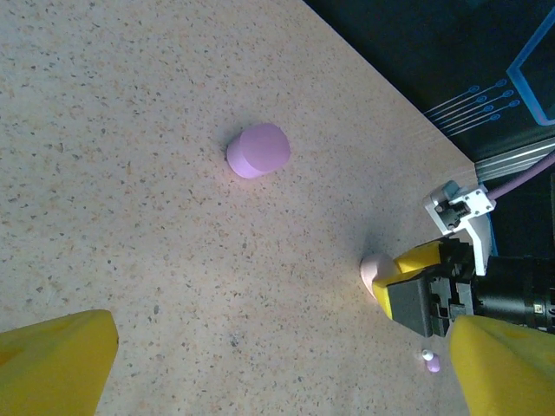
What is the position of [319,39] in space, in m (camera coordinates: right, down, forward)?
(0.056, -0.223, 0.444)

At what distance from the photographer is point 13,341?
0.231 ft

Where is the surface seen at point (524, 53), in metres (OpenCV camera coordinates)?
(0.397, -0.248, 0.537)

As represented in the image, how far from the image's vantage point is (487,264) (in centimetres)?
29.3

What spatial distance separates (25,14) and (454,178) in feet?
2.270

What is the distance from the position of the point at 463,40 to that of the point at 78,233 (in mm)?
591

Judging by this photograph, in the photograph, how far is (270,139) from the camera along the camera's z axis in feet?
0.939

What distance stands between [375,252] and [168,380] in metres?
0.271

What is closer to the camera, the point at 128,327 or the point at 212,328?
the point at 128,327

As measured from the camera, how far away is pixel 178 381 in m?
0.210

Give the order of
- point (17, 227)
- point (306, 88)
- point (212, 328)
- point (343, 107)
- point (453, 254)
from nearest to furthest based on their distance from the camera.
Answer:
point (17, 227) → point (212, 328) → point (453, 254) → point (306, 88) → point (343, 107)

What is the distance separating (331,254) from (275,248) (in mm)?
77

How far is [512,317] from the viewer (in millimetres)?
275

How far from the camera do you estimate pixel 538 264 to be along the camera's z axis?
27.5 cm

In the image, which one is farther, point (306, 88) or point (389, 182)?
point (389, 182)

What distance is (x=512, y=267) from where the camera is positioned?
28.1 cm

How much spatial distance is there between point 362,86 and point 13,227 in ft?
1.487

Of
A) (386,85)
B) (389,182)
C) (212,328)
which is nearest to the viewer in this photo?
(212,328)

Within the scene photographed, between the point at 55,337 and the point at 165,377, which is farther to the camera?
the point at 165,377

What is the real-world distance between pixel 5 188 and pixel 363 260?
321mm

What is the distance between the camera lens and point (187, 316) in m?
0.225

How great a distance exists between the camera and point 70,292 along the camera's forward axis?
0.602 feet

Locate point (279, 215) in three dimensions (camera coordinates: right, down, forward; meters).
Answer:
(0.002, 0.007, 0.309)
